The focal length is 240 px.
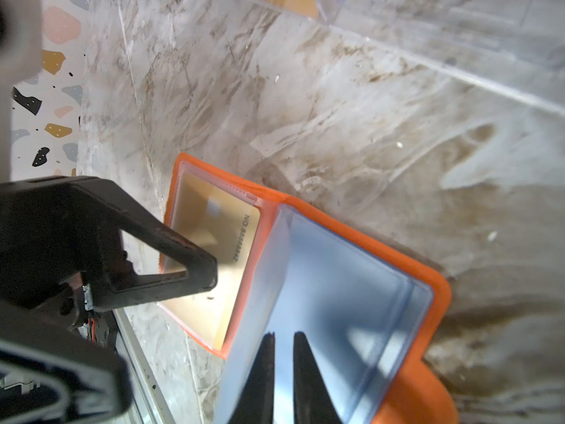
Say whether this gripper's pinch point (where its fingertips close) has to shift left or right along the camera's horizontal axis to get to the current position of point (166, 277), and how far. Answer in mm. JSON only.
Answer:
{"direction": "left", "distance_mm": 59}

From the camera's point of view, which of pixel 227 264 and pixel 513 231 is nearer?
pixel 513 231

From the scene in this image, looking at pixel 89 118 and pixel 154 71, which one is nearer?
pixel 154 71

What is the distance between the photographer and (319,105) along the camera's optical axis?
4.40 inches

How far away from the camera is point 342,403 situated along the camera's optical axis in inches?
3.61

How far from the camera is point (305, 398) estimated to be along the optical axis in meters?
0.063

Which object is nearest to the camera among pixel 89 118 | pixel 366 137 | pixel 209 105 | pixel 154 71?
pixel 366 137

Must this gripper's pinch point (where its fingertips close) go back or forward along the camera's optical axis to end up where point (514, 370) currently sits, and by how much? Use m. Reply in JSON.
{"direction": "back", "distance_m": 0.026}

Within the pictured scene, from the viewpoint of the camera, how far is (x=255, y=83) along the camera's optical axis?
0.140m

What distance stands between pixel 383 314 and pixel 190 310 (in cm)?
10.8

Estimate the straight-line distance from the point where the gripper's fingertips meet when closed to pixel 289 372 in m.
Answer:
0.018

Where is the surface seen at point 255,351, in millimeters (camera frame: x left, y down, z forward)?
(13, 62, 113)

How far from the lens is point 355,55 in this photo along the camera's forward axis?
3.95 inches

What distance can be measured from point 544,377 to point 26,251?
7.45 inches

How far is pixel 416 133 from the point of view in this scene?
0.085m

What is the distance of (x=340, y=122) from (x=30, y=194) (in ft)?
0.440

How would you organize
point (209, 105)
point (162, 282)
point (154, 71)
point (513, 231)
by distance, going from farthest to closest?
point (154, 71)
point (209, 105)
point (162, 282)
point (513, 231)

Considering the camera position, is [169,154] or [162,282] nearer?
[162,282]

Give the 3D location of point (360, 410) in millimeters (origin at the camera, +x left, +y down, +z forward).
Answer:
(-29, 69, 89)

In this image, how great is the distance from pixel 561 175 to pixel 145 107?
0.990 feet

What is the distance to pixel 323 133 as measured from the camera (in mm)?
110

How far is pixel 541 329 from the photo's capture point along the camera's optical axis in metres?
0.065

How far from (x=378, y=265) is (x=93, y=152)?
0.478 metres

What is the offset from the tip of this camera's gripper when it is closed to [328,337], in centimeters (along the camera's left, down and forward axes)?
(-1.8, -0.3, 0.0)

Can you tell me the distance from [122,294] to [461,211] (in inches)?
6.08

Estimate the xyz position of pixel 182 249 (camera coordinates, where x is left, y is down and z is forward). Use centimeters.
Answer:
(4.6, 1.6, 11.0)

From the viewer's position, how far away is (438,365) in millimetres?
81
